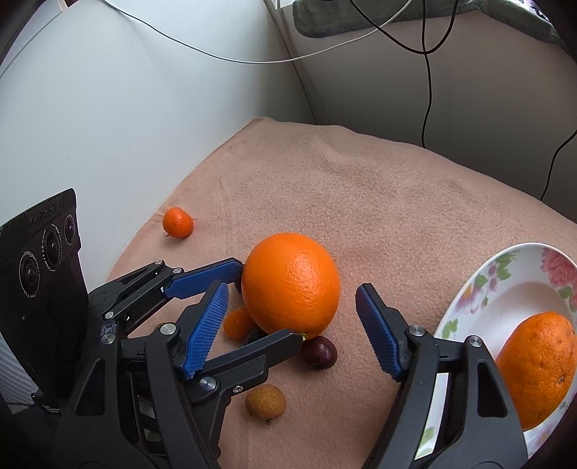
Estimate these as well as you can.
Operator: Point to a flowered plate, then give the depth in inches.
Robot: [465, 299], 3.6 in
Operator: is there a mandarin here
(yes/no)
Robot: Yes.
Operator: i need the depth for the kumquat at [236, 323]
Robot: 6.0 in.
Operator: From this vantage point, how far off is the dark round fruit at [319, 352]?
Robot: 4.8 in.
